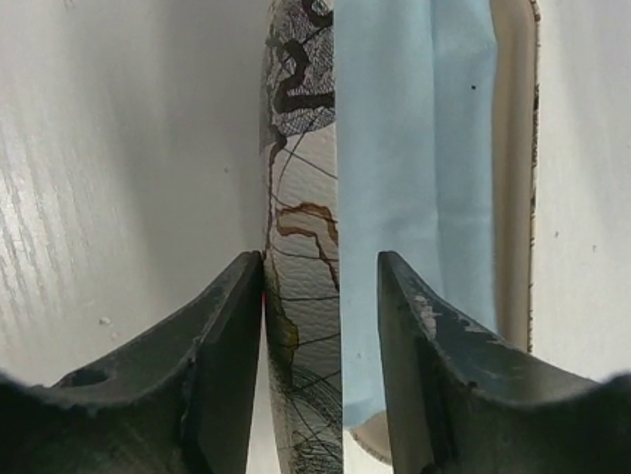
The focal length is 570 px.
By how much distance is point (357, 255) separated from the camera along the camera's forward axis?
0.628 ft

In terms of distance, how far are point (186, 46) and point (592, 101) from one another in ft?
0.502

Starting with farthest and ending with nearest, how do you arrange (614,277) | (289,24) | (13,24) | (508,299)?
(614,277), (508,299), (13,24), (289,24)

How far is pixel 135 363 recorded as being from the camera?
0.266 feet

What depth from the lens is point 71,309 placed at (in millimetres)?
169

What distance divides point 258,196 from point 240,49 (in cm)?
4.6

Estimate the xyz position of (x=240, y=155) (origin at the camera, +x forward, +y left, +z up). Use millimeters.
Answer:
(176, 23, 25)

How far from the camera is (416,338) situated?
0.089 meters

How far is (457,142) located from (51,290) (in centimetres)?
13.5

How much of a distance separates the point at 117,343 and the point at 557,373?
137mm

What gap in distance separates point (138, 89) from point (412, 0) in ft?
0.286

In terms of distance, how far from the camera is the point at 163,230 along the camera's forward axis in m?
0.173

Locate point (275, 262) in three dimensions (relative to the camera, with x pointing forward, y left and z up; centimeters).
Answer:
(12.5, 0.9, -0.5)

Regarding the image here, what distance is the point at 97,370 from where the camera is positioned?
78 millimetres

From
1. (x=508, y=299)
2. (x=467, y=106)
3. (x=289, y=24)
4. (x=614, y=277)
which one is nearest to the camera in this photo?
(x=289, y=24)

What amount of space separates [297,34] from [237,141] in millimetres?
64

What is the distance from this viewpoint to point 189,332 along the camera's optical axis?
0.093 metres

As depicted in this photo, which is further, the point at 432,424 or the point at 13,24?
the point at 13,24

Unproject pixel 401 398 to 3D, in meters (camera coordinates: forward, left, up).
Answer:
(0.104, -0.015, -0.029)

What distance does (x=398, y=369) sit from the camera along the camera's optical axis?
0.107 meters

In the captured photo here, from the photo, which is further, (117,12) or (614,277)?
(614,277)

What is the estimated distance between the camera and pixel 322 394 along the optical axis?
129 mm

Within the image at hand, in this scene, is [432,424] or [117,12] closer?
[432,424]
